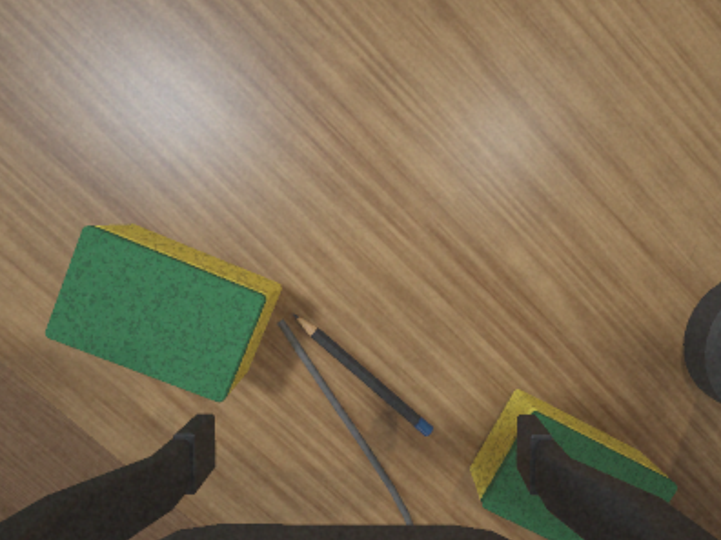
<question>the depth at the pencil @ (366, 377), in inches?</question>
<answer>9.6 inches</answer>
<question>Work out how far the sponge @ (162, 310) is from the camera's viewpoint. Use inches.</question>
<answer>8.3 inches</answer>
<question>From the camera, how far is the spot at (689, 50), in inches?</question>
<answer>8.4 inches</answer>
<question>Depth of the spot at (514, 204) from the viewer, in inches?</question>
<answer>9.1 inches</answer>
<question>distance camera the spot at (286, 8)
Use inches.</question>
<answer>8.8 inches</answer>
